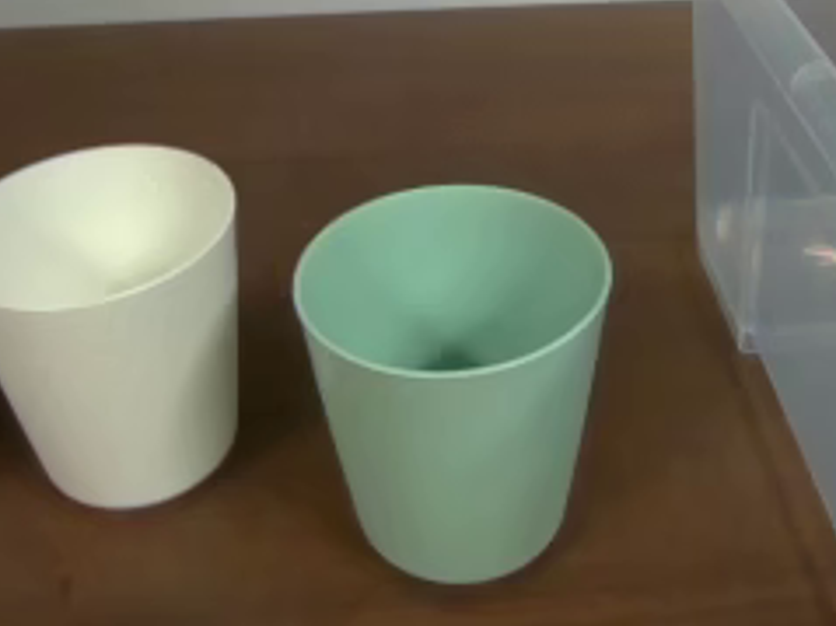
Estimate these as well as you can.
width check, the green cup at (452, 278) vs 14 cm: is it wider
no
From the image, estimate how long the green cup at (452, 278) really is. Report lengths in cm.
10.0
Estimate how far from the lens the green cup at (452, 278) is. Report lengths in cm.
32.0
